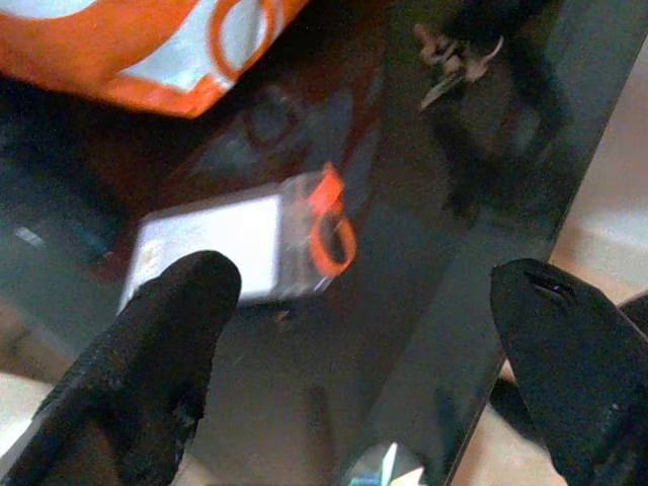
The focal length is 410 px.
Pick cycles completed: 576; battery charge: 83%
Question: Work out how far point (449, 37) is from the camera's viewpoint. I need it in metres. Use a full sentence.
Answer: Measured from the camera, point (449, 37) is 0.262 m away.

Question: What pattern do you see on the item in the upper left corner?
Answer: It has a bold pattern of orange and white areas.

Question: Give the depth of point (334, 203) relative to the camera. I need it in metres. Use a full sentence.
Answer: Measured from the camera, point (334, 203) is 0.203 m away.

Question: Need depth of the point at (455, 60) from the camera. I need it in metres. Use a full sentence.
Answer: The camera sees the point at (455, 60) at a depth of 0.252 m.

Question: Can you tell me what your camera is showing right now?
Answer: I see a dark, shiny tabletop with a clear-and-white badge-like item that has an orange loop, an orange and white item, a small brownish object near the far edge, and two black gripper fingers in front.

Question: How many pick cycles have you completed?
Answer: 576 pick cycles

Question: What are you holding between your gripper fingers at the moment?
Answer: Nothing, the fingers are empty.

